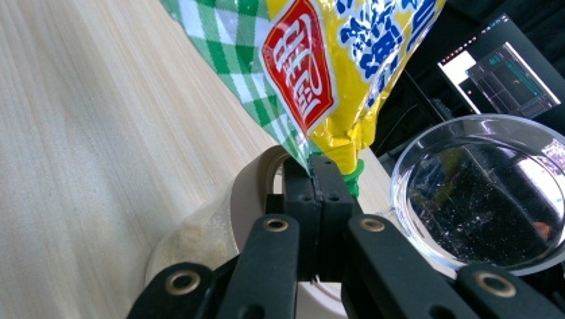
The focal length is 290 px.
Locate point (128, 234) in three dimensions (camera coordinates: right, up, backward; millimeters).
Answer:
(-86, -42, -163)

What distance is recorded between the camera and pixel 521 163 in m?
0.144

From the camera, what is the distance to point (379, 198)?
484mm

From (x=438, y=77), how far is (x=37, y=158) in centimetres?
192.5

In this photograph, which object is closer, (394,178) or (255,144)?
(394,178)

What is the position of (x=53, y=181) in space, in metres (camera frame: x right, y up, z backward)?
(-0.119, -0.011, -0.151)

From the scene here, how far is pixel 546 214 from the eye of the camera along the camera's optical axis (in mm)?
132

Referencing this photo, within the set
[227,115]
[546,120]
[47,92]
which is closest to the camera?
[47,92]

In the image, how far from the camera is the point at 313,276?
81 mm

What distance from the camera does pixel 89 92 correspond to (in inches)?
7.75

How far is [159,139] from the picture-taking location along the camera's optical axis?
218 millimetres

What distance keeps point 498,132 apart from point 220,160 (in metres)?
0.194

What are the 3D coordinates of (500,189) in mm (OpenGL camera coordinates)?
(111, -15, -148)

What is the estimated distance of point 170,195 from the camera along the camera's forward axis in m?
0.196

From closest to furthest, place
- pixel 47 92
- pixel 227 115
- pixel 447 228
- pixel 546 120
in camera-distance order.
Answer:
pixel 447 228 < pixel 47 92 < pixel 227 115 < pixel 546 120

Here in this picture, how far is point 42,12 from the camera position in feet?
0.678

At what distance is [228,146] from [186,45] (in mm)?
134

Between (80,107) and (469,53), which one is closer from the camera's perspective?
(80,107)

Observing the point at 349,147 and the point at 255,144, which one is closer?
the point at 349,147

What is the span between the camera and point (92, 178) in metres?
0.166

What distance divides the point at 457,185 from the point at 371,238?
0.119 m

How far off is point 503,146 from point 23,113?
0.256 metres

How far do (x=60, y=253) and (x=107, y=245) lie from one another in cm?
2.0
